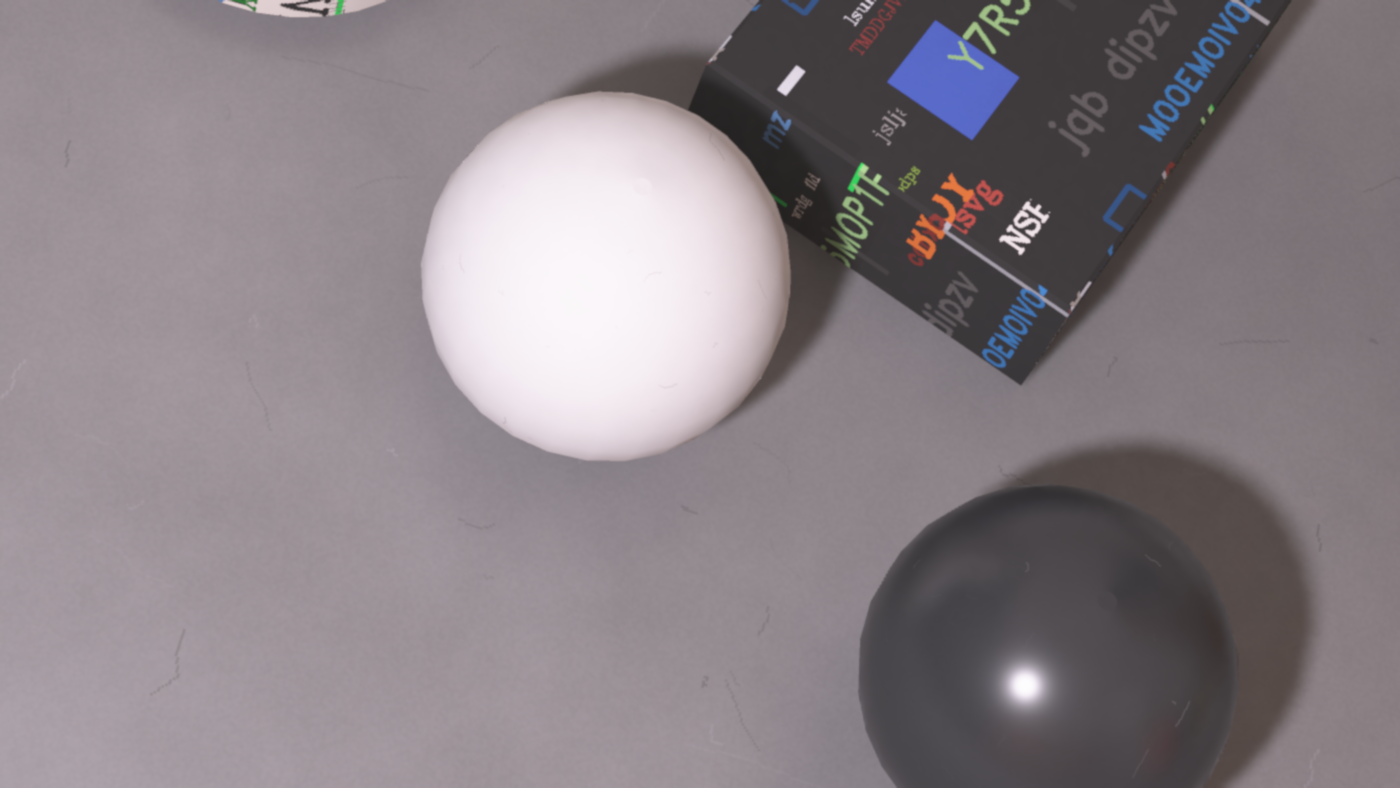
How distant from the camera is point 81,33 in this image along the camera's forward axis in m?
0.55

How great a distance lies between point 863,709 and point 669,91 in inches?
4.82

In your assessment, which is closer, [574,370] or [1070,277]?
[574,370]

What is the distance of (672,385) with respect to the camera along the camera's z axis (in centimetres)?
49.5

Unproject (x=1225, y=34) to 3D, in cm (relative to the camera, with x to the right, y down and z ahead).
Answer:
(8.8, -6.0, 56.1)

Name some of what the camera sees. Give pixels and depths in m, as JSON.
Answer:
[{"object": "ball", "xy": [1048, 650], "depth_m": 0.473}]

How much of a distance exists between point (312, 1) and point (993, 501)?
0.14 m

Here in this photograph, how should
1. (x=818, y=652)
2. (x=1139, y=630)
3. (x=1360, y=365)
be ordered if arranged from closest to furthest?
(x=1139, y=630) < (x=818, y=652) < (x=1360, y=365)

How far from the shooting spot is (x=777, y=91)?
1.762 ft

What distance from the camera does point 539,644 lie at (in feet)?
1.70

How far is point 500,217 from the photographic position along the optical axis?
1.614 ft

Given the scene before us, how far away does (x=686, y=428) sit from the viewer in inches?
19.86

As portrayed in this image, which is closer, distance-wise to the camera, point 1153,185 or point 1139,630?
point 1139,630

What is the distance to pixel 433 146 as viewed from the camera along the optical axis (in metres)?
0.55

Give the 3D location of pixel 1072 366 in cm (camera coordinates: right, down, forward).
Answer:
(6.2, -0.5, 55.9)

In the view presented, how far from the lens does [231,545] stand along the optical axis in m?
0.51

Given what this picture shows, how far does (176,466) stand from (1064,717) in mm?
144
